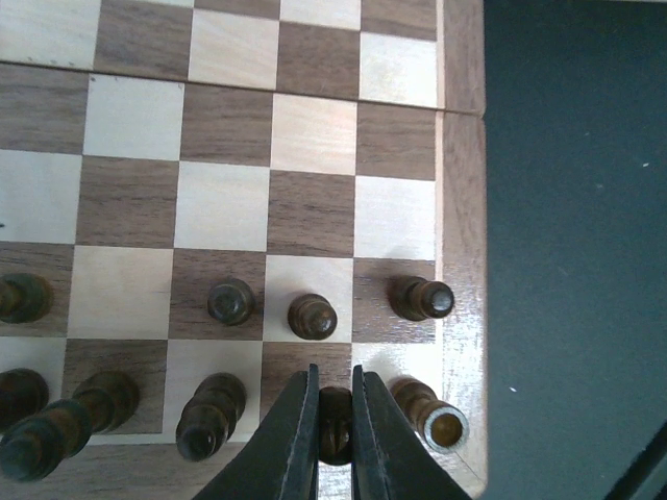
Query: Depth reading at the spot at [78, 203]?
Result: The range from the camera to the spot at [78, 203] is 13.1 cm.
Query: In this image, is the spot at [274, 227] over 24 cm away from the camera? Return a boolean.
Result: false
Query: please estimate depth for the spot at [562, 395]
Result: The z-distance from the camera to the spot at [562, 395] is 18.0 cm.
